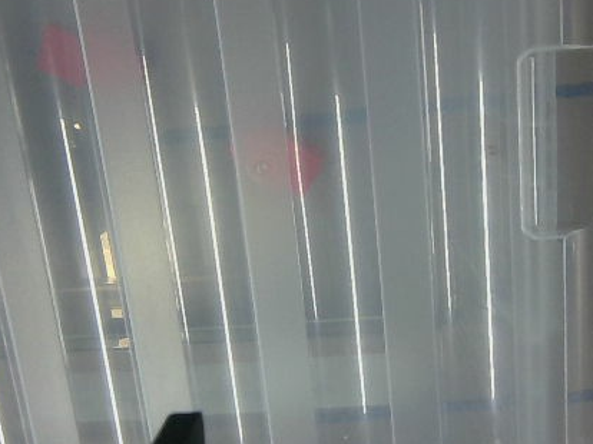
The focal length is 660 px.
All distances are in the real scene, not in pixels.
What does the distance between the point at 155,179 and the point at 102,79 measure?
51mm

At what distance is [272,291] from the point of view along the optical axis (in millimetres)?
326

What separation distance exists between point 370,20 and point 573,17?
0.293 feet

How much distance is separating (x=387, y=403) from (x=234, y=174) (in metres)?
0.14

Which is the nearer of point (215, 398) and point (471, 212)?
point (471, 212)

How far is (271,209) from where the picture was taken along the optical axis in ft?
1.03

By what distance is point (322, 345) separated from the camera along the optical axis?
0.33 m

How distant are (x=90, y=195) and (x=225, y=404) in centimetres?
12.4

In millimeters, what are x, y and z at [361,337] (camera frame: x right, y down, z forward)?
(32, 57, 329)

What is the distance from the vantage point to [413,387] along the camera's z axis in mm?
336

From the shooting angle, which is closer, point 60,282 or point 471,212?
point 471,212

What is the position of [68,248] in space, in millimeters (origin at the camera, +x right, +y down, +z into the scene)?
(-109, 12, 331)

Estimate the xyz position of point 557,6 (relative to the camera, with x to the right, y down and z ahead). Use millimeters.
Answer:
(114, -94, 275)

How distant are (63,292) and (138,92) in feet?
0.35

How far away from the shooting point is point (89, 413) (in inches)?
14.11

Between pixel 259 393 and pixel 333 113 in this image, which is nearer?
pixel 333 113

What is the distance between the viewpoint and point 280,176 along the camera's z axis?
308mm

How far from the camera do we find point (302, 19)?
11.28 inches

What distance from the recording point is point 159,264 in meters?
0.33

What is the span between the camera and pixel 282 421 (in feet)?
1.14
